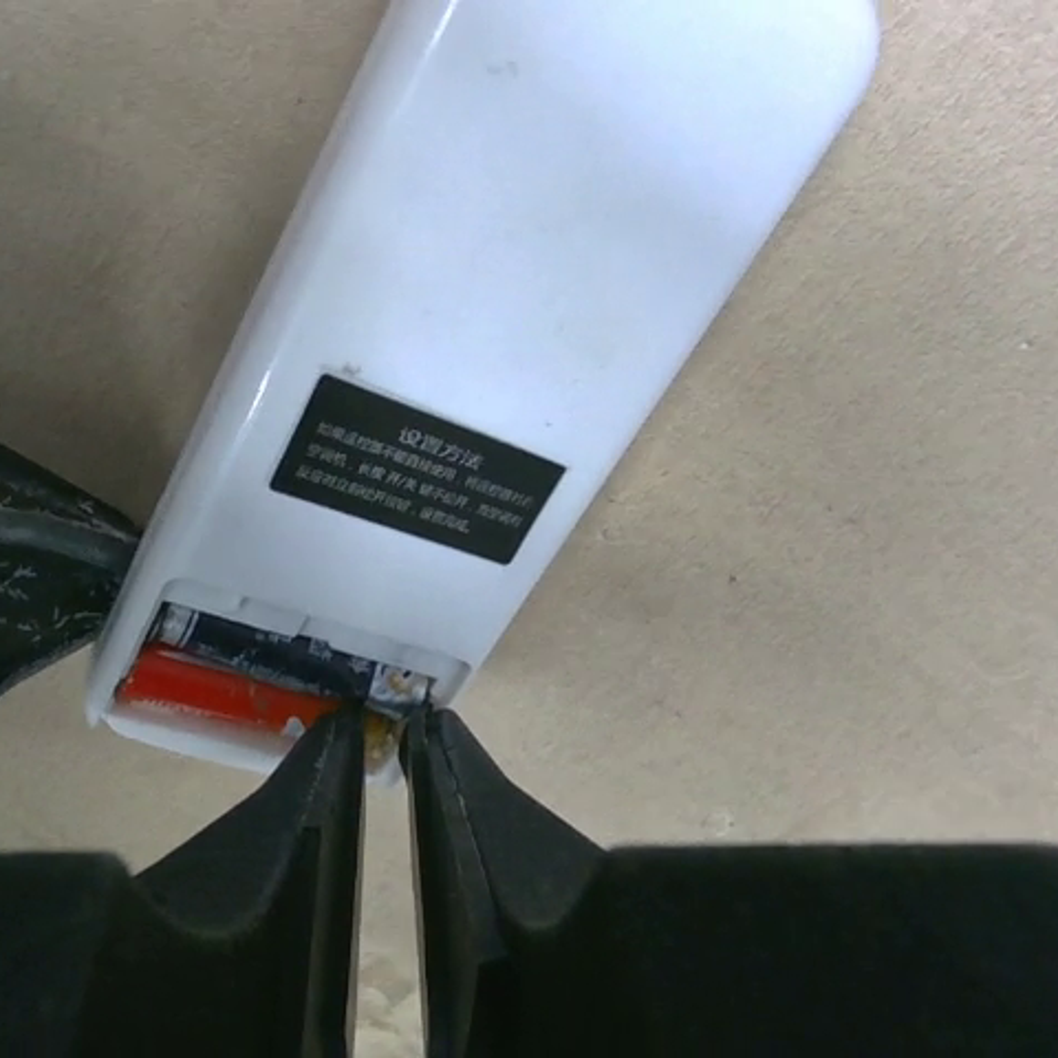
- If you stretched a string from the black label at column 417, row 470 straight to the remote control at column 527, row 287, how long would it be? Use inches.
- 1 in
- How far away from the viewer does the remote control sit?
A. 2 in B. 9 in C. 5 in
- C. 5 in
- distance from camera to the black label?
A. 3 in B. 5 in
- B. 5 in
